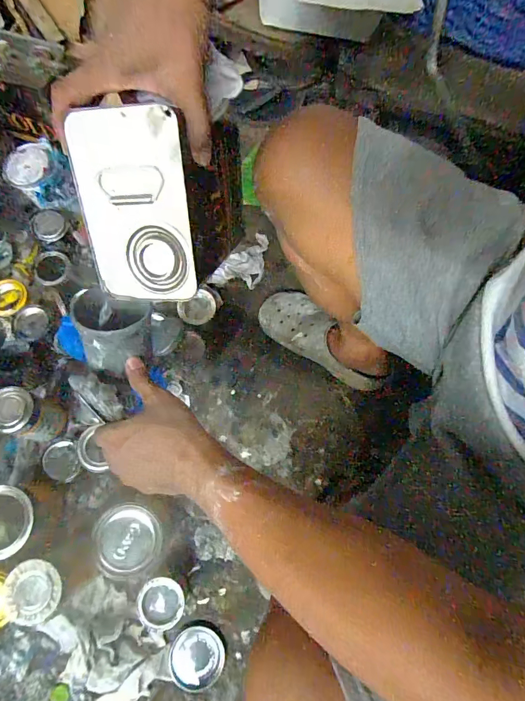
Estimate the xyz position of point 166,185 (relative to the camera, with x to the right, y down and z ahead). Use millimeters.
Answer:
(-86, -146, 341)

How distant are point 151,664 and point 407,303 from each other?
0.677 meters

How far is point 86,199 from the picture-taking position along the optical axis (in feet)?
1.148

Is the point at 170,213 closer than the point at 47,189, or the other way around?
the point at 170,213

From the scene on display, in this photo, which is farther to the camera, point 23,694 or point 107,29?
point 107,29

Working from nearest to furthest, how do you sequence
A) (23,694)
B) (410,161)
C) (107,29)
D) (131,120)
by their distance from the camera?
(131,120) < (410,161) < (23,694) < (107,29)

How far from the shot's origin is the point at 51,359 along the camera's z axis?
72.2cm

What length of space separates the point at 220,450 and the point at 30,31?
2.850 ft

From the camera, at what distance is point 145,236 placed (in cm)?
36.5

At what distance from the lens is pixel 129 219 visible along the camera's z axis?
1.177ft

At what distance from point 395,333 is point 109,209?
356mm

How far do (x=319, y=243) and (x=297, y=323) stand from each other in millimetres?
319

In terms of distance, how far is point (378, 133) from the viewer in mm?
395

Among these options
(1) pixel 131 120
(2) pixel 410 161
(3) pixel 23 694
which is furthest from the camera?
(3) pixel 23 694

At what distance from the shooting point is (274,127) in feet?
1.274

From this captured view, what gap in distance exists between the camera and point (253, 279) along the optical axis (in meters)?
0.834

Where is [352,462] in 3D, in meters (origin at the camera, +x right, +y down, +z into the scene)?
(0.173, 0.217, 0.748)

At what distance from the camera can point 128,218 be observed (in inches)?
14.11

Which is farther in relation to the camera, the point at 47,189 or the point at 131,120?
the point at 47,189

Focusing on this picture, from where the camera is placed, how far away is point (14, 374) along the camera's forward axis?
68.7 centimetres

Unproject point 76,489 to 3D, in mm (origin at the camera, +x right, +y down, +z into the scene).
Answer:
(-340, 254, 682)

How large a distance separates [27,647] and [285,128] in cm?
85.5

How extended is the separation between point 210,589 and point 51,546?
0.919 feet
